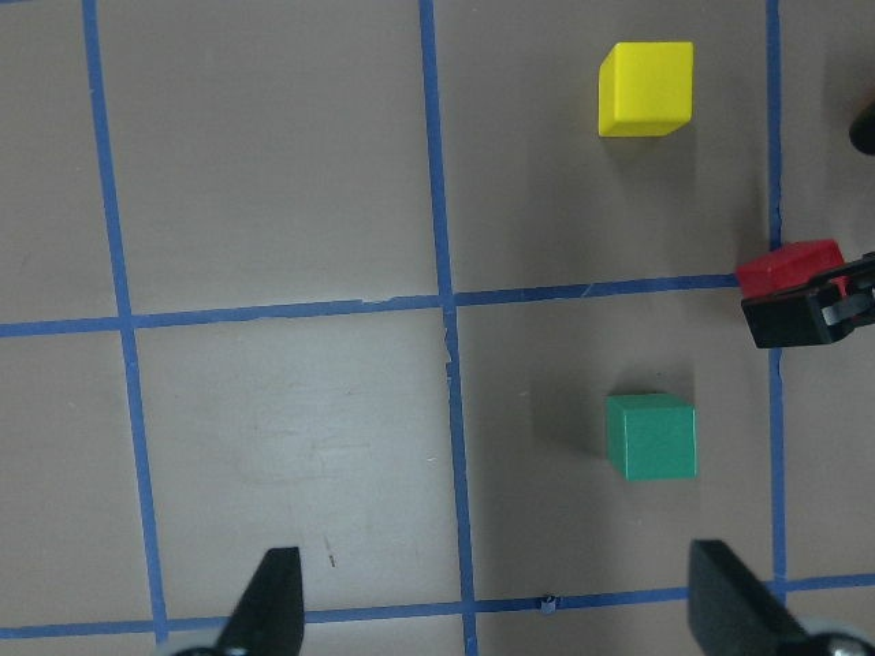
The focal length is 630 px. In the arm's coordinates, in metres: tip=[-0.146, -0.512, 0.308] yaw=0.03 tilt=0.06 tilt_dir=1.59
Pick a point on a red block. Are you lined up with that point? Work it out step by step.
Red block: at (788, 267)
Spot straight below the gripper: (461, 385)
Gap right in the image: about 0.213 m
Gap up in the image: about 0.080 m
Image right, in the arm's axes = (cos(yaw), sin(yaw)) = (cos(0.03), sin(0.03)) = (1.000, 0.030)
Image up, in the arm's axes = (-sin(yaw), cos(yaw)) = (-0.030, 1.000)
Move = gap right * image right + gap up * image up = 0.213 * (1.000, 0.030) + 0.080 * (-0.030, 1.000) = (0.211, 0.086) m
Target = tip + move = (-0.146, -0.512) + (0.211, 0.086) = (0.065, -0.426) m
Distance to move = sqrt(0.211^2 + 0.086^2) = 0.228 m
Lined up (within 0.02 m)? 0.228 >= 0.02, so no
